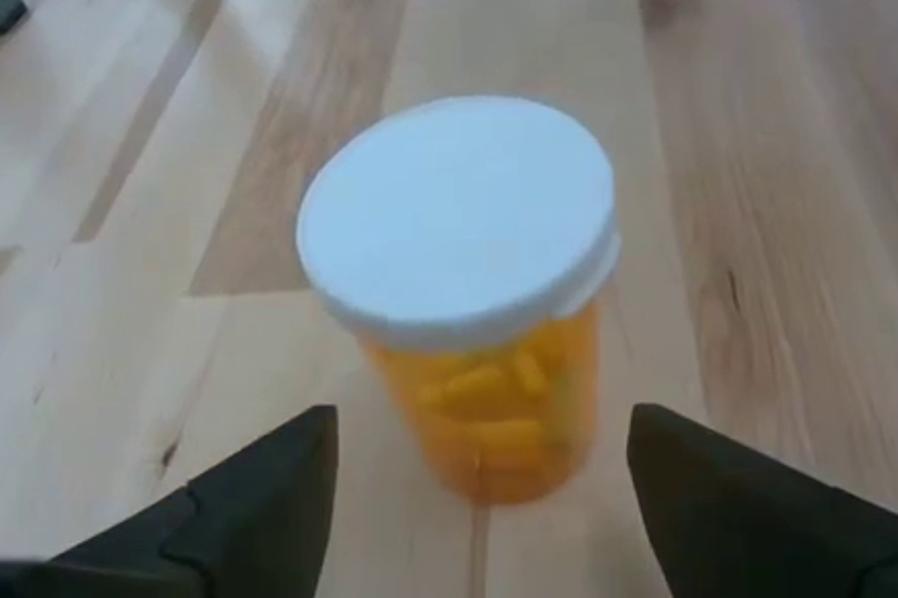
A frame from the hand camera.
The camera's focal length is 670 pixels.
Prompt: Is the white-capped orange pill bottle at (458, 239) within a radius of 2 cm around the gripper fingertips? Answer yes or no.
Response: no

